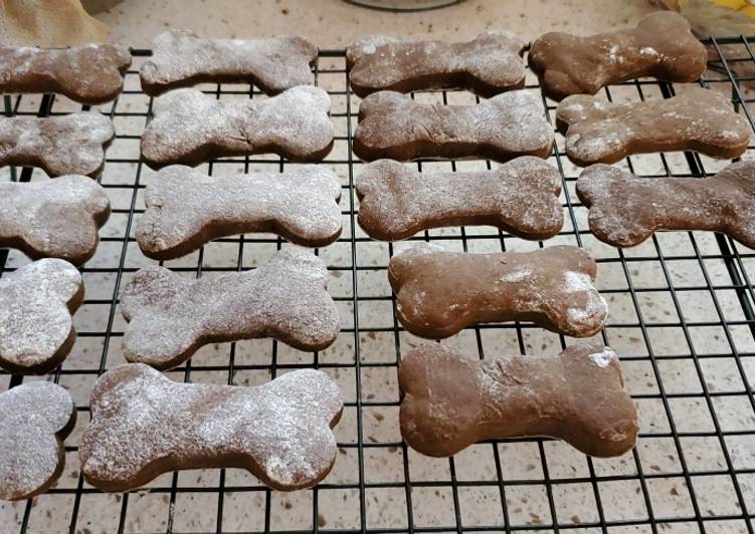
Q: How far from the camera would you say the spot at pixel (112, 453) is?
A: ~38.2 cm.
Q: Next: the spot at pixel (612, 205) or the flour-dusted biscuit at (209, 428), which is closer to the camera?
A: The flour-dusted biscuit at (209, 428).
Q: What's the z-distance of the spot at pixel (612, 126) from the camera?
A: ~48.7 cm.
Q: Has the spot at pixel (393, 106) got more than 65 cm of space between it and the camera?
A: No.
Q: Say how far the flour-dusted biscuit at (209, 428) is from the spot at pixel (612, 126).
A: ~22.6 cm.
